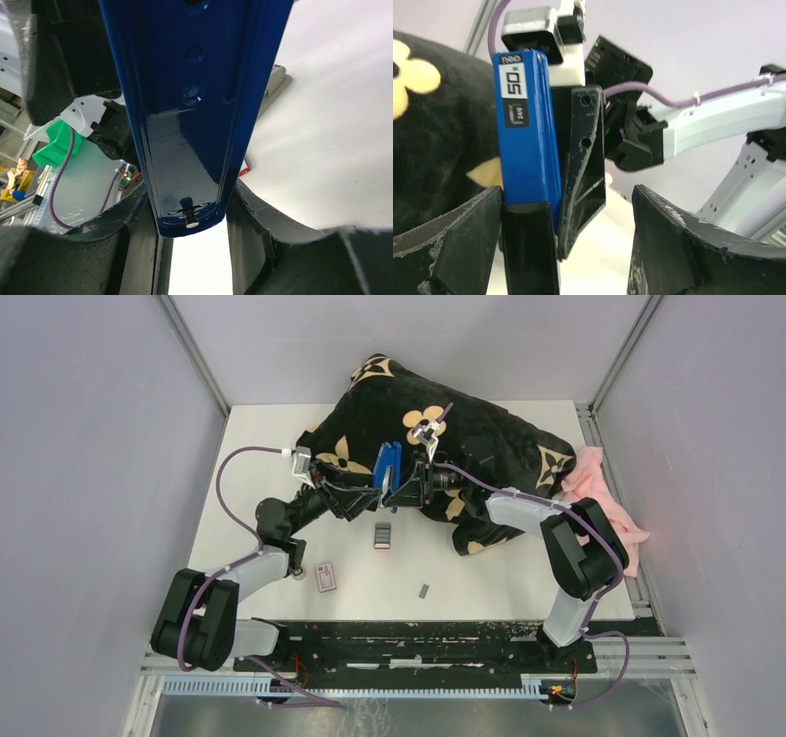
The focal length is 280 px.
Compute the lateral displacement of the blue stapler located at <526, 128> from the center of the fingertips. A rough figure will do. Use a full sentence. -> The arm's lateral step to align the jaws with the blue stapler located at <526, 128> is 21 mm left.
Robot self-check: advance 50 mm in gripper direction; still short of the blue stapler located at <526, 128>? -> No.
